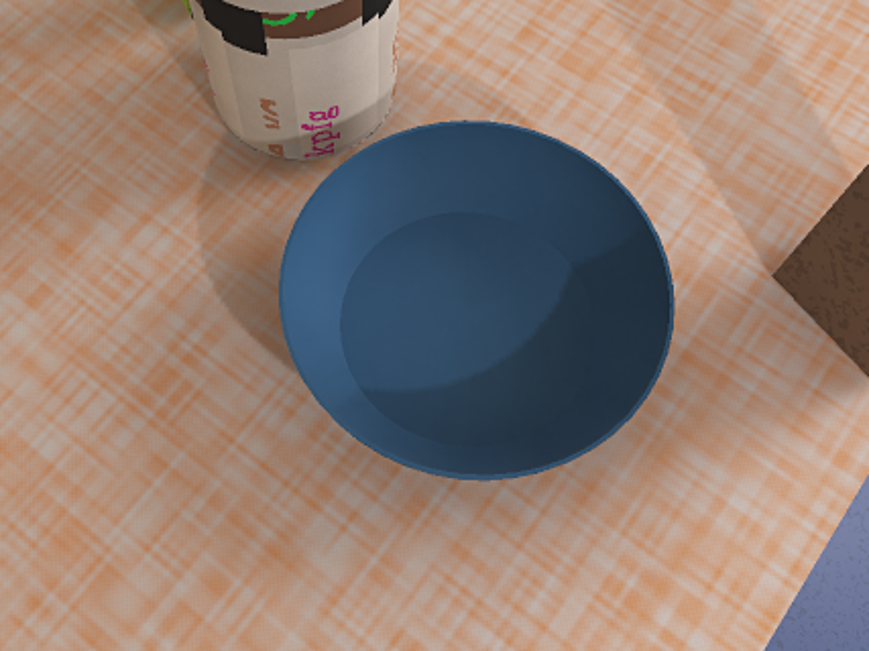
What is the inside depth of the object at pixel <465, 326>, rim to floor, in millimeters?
29

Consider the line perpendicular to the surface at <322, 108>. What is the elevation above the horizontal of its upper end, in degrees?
0

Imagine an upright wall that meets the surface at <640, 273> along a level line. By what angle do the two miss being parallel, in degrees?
26

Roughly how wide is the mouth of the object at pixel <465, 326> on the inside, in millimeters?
113

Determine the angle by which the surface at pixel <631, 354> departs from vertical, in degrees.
31

